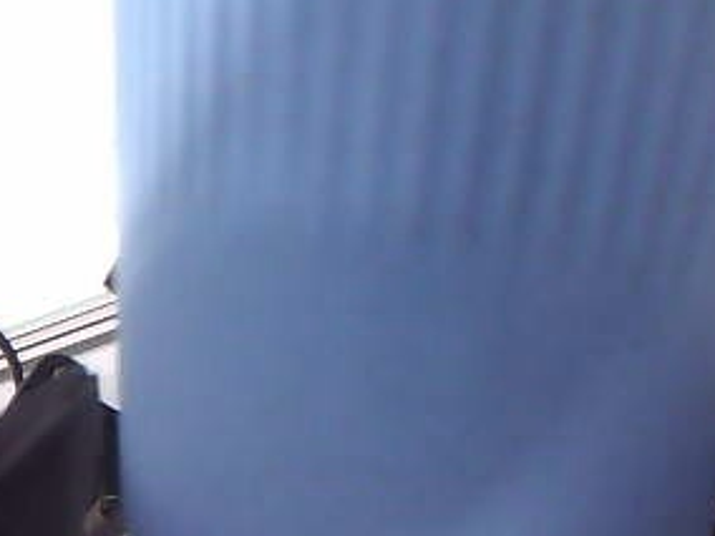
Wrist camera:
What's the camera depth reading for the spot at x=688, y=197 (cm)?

The spot at x=688, y=197 lies at roughly 8.5 centimeters from the camera.

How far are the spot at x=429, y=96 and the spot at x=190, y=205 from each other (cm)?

The 3D distance between the spot at x=429, y=96 and the spot at x=190, y=205 comes to 2.3 centimeters.

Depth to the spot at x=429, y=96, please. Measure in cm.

Seen from the camera, the spot at x=429, y=96 lies at a depth of 7.9 centimeters.

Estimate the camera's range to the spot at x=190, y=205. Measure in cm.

The z-distance from the camera to the spot at x=190, y=205 is 9.1 centimeters.

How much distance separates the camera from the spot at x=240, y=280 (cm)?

The spot at x=240, y=280 appears at a camera distance of 9.1 centimeters.

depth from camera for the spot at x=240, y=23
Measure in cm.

The depth at the spot at x=240, y=23 is 8.1 centimeters.

